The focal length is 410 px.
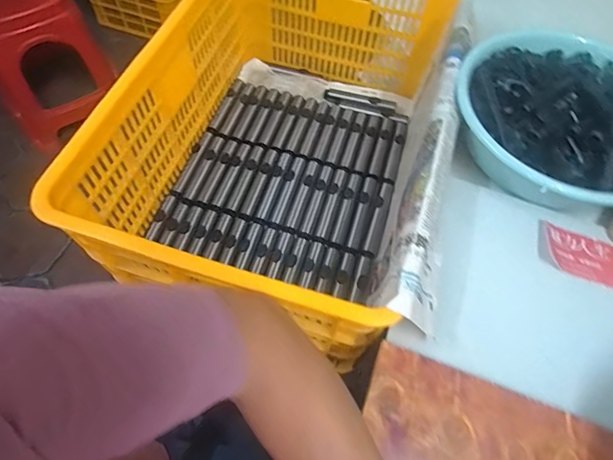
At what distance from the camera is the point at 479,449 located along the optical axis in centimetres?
38.8

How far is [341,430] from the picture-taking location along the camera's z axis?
0.288m

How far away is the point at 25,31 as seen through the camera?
1057 mm

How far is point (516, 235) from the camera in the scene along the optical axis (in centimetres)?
51.3

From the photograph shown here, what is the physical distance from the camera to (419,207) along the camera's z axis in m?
0.443

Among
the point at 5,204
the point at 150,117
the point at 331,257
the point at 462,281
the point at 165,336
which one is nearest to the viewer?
the point at 165,336

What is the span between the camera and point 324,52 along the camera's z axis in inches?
32.97

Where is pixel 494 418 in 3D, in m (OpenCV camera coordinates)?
(0.179, 0.180, 0.400)

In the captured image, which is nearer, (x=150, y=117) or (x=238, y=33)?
(x=150, y=117)

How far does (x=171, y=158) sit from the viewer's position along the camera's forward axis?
2.302 feet

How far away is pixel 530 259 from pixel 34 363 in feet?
1.665

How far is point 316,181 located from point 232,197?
0.486 feet

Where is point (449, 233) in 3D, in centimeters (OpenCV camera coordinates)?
(17.8, 0.3, 50.8)

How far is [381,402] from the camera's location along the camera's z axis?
0.404m

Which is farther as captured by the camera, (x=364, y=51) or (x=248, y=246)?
(x=364, y=51)

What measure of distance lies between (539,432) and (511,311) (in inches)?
4.86

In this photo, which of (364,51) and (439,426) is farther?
(364,51)

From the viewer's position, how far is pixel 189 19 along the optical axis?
608 mm

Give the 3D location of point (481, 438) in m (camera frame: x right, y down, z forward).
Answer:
(0.164, 0.194, 0.392)

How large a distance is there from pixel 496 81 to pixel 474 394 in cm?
40.6

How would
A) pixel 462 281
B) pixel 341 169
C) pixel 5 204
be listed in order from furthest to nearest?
pixel 5 204, pixel 341 169, pixel 462 281

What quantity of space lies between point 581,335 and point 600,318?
0.103 feet

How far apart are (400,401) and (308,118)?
54.6cm
